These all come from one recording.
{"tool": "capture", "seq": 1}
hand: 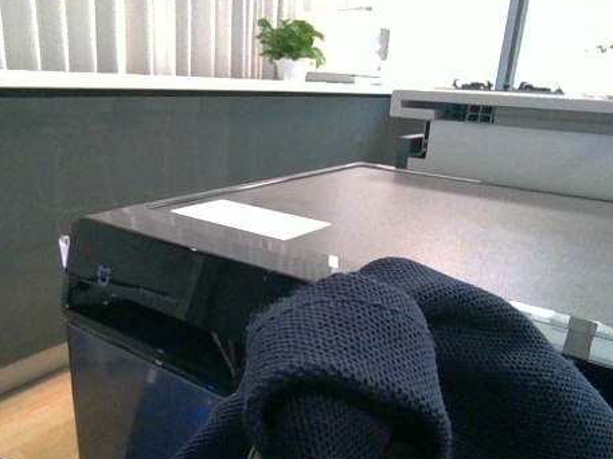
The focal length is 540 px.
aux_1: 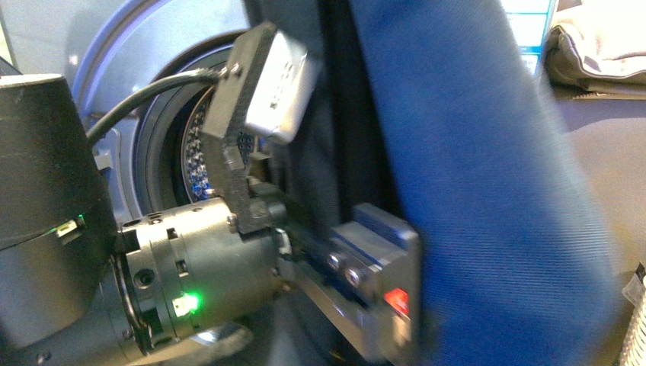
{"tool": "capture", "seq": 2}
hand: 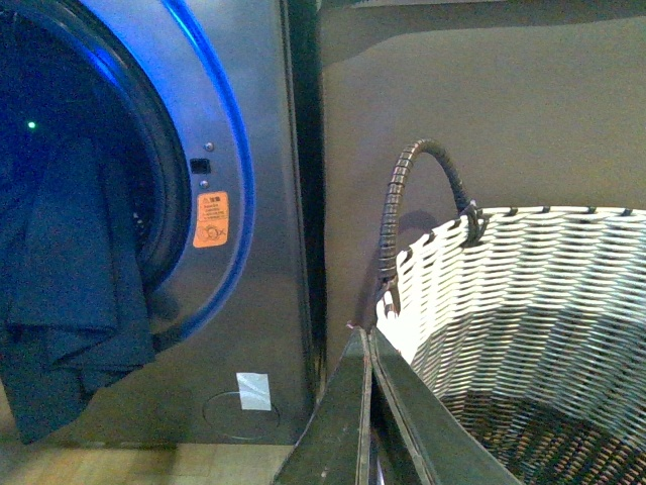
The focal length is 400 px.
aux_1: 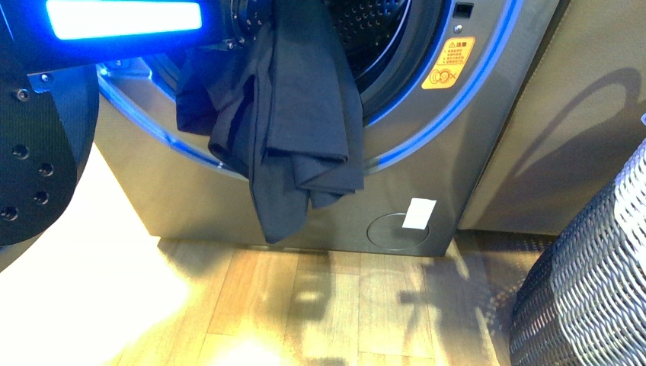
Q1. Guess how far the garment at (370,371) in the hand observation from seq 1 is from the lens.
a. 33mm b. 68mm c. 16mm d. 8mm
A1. b.

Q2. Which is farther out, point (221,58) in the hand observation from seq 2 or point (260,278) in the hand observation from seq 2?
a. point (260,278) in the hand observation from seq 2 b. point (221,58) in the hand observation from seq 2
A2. a.

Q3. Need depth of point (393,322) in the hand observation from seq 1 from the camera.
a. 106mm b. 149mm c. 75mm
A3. c.

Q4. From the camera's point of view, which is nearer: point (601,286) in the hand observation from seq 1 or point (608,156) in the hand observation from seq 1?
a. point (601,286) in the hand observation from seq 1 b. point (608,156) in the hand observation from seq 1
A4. a.

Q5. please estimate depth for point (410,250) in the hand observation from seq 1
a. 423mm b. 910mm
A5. a.

